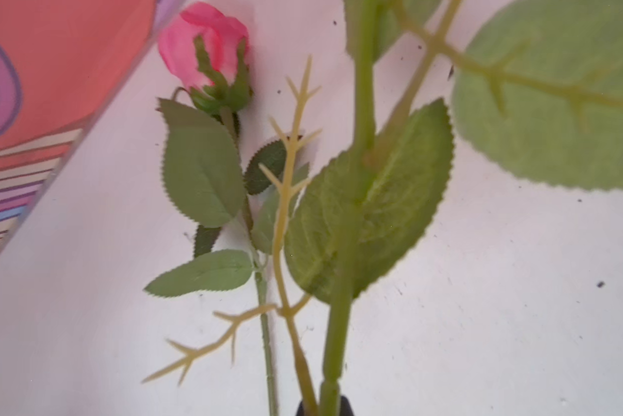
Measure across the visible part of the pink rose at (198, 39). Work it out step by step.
Actual size ≈ 4.9 cm
Edges: (176, 17), (235, 76)
Size in the image = √((235 - 176)² + (76 - 17)²) = 83 px
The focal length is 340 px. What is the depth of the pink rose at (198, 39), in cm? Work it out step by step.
Depth = focal length × actual size / size in the image = 340 × 4.9 / 83 = 20.1 cm
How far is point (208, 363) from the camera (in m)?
0.23
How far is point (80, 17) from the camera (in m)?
0.28
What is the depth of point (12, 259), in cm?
35.5
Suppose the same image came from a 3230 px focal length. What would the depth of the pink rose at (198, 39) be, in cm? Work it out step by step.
Depth = focal length × actual size / size in the image = 3230 × 4.9 / 83 = 190.7 cm
